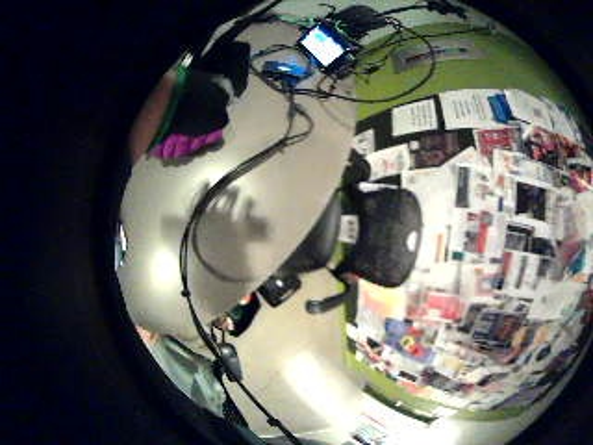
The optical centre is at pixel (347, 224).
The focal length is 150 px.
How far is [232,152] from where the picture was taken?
18.4 cm

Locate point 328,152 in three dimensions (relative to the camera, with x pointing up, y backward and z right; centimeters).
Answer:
(17.4, -34.2, -4.6)

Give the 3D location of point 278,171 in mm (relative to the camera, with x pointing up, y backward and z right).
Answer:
(101, -259, -131)

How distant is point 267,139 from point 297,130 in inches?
2.86

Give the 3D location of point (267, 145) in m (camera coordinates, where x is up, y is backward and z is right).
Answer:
(0.144, -0.227, -0.146)

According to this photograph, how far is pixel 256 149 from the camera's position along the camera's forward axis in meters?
0.21

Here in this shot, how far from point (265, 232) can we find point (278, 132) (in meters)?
0.19

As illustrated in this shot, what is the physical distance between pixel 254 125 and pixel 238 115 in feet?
0.13

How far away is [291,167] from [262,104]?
14.9 cm

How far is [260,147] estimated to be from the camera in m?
0.22

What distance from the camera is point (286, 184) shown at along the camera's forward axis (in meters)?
0.27

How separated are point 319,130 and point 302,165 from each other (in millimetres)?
107

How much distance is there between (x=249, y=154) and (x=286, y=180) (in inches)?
3.54

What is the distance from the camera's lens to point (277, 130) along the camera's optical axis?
0.23 meters

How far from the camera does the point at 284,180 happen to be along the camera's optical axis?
0.27 meters

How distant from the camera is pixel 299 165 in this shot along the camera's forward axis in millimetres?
290

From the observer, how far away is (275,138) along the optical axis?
23.5 centimetres

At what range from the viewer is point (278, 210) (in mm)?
270
